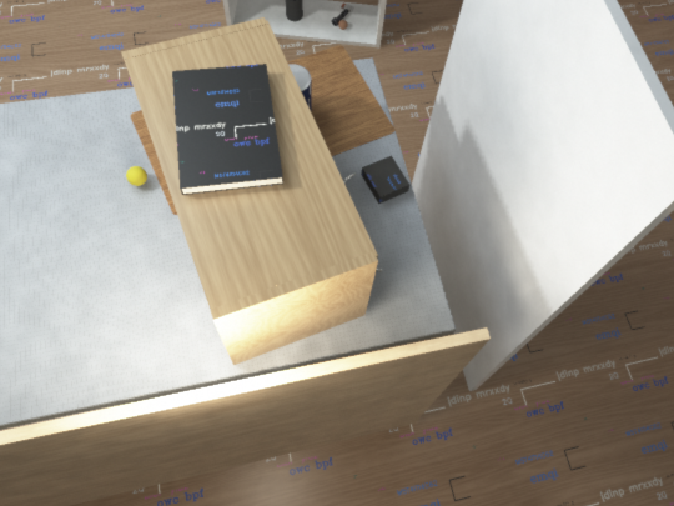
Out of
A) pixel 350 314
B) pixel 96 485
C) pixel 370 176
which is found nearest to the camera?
pixel 350 314

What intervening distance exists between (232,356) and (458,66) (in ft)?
2.860

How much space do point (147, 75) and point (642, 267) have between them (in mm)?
1705

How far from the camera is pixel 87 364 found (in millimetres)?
1127

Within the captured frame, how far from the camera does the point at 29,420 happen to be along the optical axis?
42.86 inches

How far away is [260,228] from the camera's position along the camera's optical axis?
968 millimetres

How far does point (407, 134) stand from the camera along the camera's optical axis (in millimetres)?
2230

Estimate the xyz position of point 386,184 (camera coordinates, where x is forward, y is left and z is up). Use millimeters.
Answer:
(1277, -103, 143)

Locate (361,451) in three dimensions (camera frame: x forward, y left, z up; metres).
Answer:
(1.758, -0.070, -0.569)

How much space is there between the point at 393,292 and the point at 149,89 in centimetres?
57.7

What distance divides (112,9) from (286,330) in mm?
1877

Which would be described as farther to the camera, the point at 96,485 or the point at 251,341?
the point at 96,485

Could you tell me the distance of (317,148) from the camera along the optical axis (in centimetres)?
103.5

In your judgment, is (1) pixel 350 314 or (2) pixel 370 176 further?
(2) pixel 370 176

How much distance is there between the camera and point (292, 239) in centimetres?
96.2

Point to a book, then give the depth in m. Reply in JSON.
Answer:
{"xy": [225, 129], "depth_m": 1.019}

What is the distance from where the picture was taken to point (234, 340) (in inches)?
39.94

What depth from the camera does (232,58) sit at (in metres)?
1.107

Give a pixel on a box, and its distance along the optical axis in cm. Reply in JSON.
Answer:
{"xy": [385, 179], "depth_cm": 128.2}
